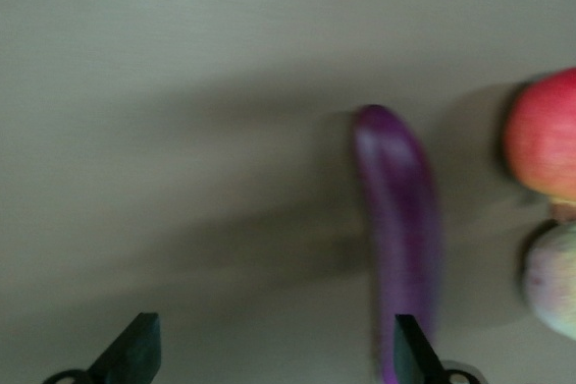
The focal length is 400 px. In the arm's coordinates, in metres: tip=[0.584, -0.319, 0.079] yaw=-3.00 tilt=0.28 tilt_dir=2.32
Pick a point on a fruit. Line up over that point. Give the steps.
Fruit: at (575, 275)
Spot straight below the gripper: (263, 231)
Offset right in the image ≈ 0.192 m
Offset up in the image ≈ -0.031 m
Image right, in the arm's axes = (cos(yaw), sin(yaw)) = (cos(-3.00), sin(-3.00)) = (-0.990, -0.141)
Image up, in the arm's axes = (-sin(yaw), cos(yaw)) = (0.141, -0.990)
Move = offset right × image right + offset up × image up = 0.192 × (-0.990, -0.141) + (-0.031) × (0.141, -0.990) = (-0.194, 0.004) m
Target = tip + move = (0.584, -0.319) + (-0.194, 0.004) = (0.390, -0.315) m
Distance to move = √((-0.194)² + 0.004²) = 0.194 m
Lined up already (within 0.02 m)? 0.194 ≥ 0.02, so no
